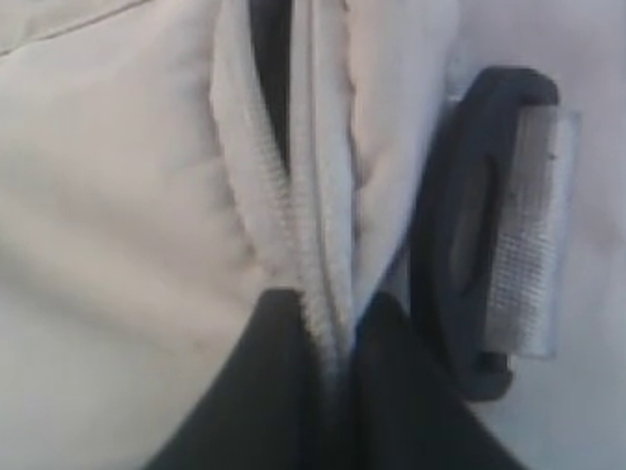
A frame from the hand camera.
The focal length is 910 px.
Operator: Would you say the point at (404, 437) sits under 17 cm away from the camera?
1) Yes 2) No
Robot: 1)
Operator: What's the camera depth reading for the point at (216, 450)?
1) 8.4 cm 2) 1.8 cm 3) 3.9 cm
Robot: 1)
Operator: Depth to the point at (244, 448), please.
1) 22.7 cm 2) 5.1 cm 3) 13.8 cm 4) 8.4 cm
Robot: 4)
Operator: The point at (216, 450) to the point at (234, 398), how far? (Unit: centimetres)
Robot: 0.9 cm
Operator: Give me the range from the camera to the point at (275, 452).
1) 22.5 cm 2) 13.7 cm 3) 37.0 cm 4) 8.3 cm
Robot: 4)
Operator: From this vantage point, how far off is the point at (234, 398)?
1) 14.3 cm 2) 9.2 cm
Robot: 2)
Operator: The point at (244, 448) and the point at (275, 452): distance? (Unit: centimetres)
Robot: 0.3 cm
